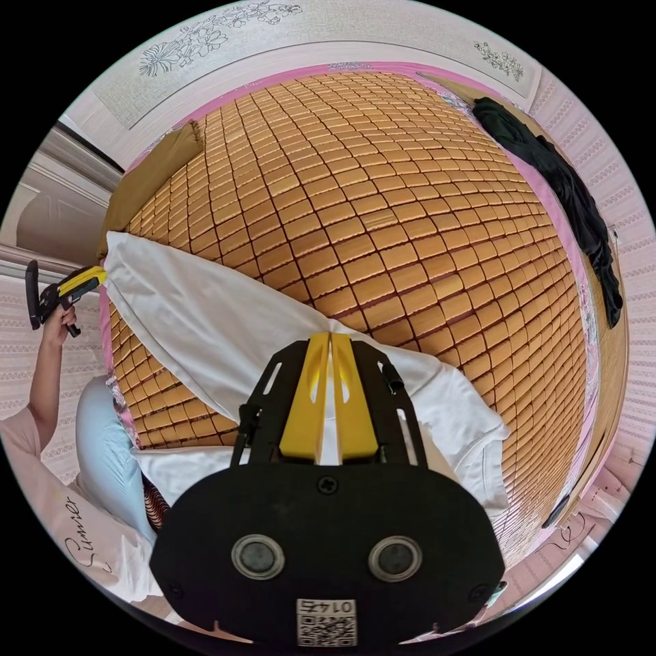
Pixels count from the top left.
> distance camera the bamboo mat at [382, 206]
approximately 242 mm
> How far away from the viewer does the surface at [475, 415] sit?
approximately 216 mm
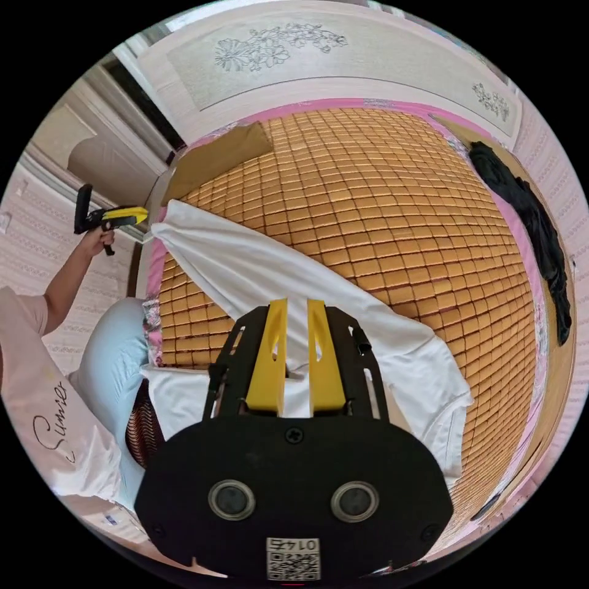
> distance camera the bed at [381, 202]
approximately 333 mm
> How far away from the viewer does the shirt at [257, 270] sit?
approximately 344 mm
